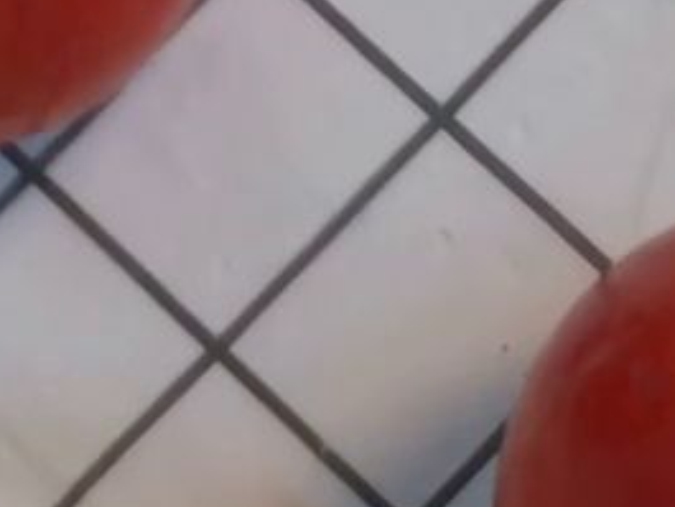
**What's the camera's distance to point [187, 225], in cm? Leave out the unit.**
24.2

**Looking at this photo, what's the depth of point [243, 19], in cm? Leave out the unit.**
24.8

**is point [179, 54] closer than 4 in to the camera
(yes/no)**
no

